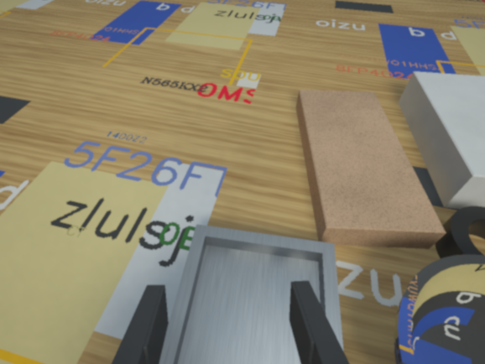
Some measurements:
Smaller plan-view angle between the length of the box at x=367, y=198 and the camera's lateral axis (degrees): 89
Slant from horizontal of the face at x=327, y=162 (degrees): 0
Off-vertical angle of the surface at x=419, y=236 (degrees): 1
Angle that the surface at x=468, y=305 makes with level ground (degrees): 61
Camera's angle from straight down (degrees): 40
